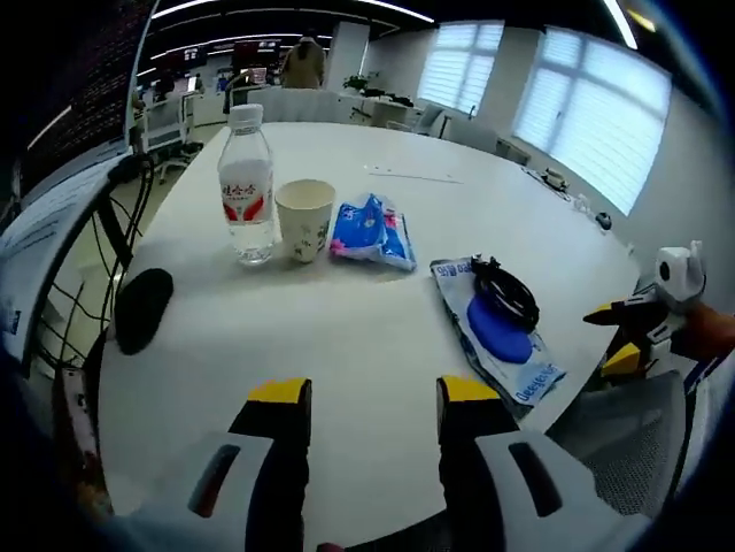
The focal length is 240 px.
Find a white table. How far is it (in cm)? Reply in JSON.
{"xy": [346, 335], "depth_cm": 22.4}
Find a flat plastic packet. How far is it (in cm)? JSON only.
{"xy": [497, 335], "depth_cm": 24.5}
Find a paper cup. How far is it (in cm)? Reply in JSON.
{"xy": [306, 219], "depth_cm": 22.8}
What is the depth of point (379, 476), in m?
0.136
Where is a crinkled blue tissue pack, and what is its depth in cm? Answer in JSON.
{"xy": [364, 230], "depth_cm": 33.7}
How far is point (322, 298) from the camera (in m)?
0.248
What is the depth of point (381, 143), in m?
0.764
